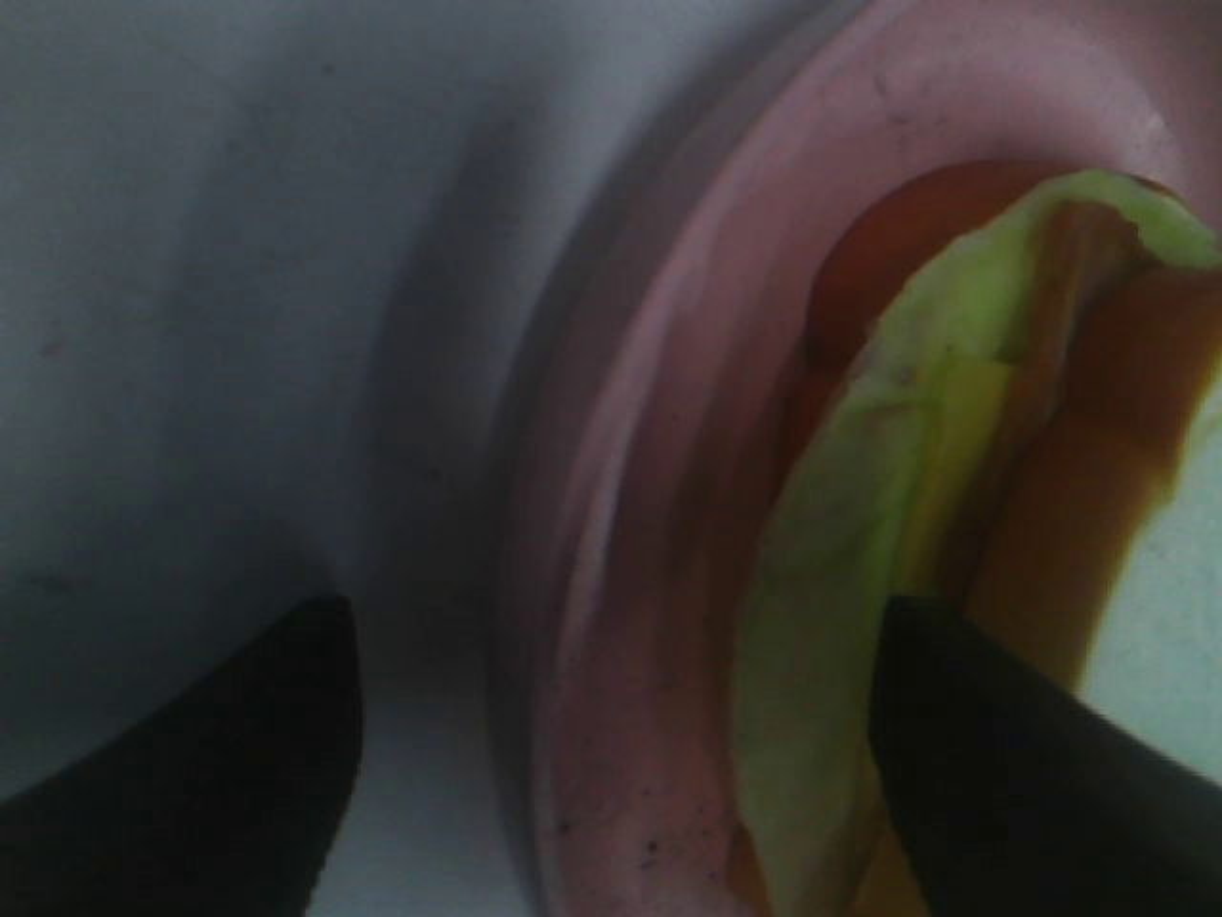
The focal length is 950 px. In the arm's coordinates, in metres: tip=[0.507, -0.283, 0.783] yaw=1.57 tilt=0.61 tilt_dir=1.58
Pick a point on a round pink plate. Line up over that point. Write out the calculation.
Round pink plate: at (650, 478)
Where the gripper would land: (528, 601)
Error right in the image: about 0.022 m
Error up in the image: about 0.013 m
Image right, in the arm's axes = (cos(yaw), sin(yaw)) = (cos(1.57), sin(1.57)) = (0.001, 1.000)
Image up, in the arm's axes = (-sin(yaw), cos(yaw)) = (-1.000, 0.001)
Move = error right * image right + error up * image up = 0.022 * (0.001, 1.000) + 0.013 * (-1.000, 0.001) = (-0.013, 0.022) m
Goal = tip + move = (0.507, -0.283) + (-0.013, 0.022) = (0.494, -0.261) m
Length of the move = sqrt((-0.013)^2 + 0.022^2) = 0.026 m
Lined up before moving (within 0.02 m)? 0.026 >= 0.02, so no
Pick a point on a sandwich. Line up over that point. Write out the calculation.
Sandwich: at (898, 497)
Where the gripper would land: (528, 601)
Error right in the image: about 0.051 m
Error up in the image: about 0.011 m
Image right, in the arm's axes = (cos(yaw), sin(yaw)) = (cos(1.57), sin(1.57)) = (0.001, 1.000)
Image up, in the arm's axes = (-sin(yaw), cos(yaw)) = (-1.000, 0.001)
Move = error right * image right + error up * image up = 0.051 * (0.001, 1.000) + 0.011 * (-1.000, 0.001) = (-0.011, 0.051) m
Goal = tip + move = (0.507, -0.283) + (-0.011, 0.051) = (0.496, -0.232) m
Length of the move = sqrt((-0.011)^2 + 0.051^2) = 0.052 m
Lined up before moving (within 0.02 m)? 0.052 >= 0.02, so no
